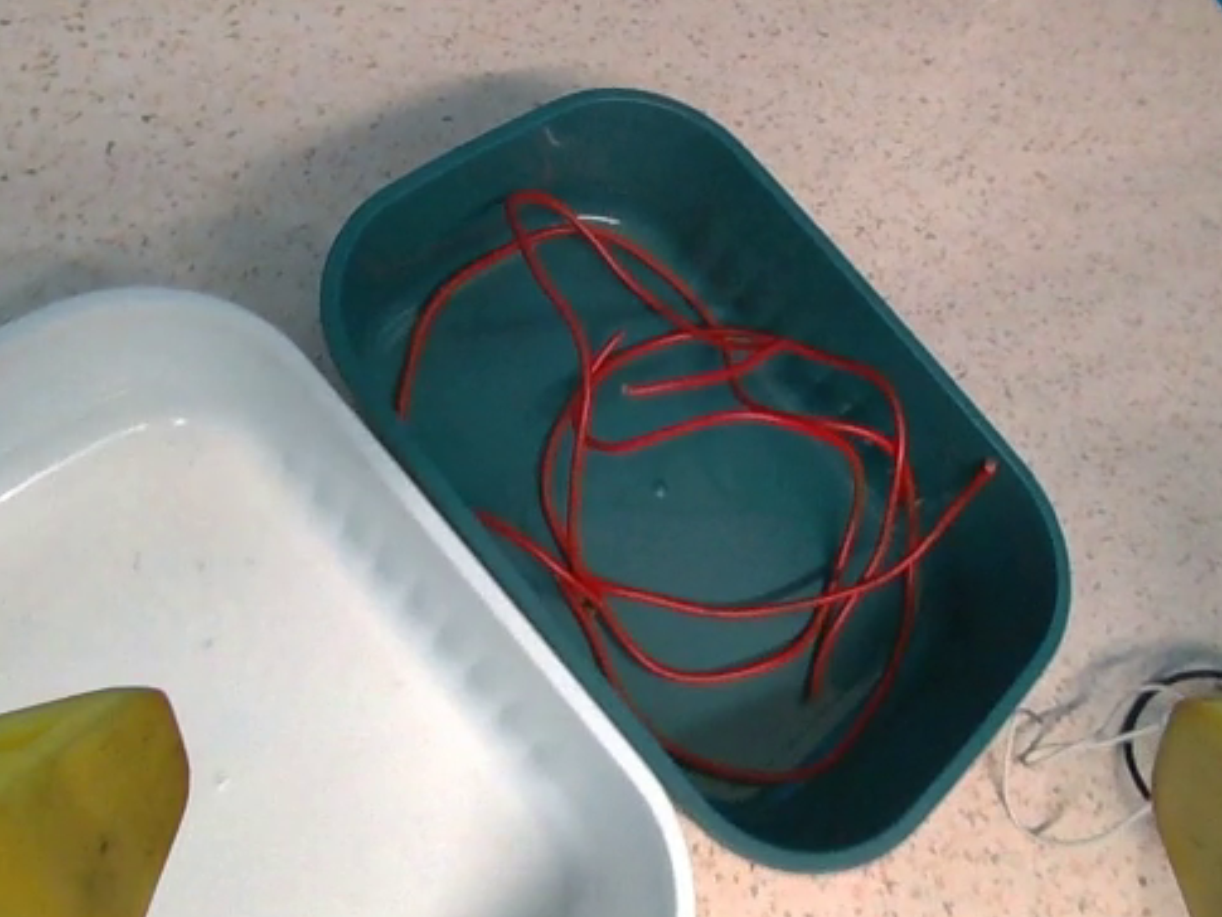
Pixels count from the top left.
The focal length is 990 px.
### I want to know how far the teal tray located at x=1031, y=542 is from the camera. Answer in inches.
approx. 12.9in

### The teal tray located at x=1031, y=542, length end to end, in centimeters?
approx. 24.5cm

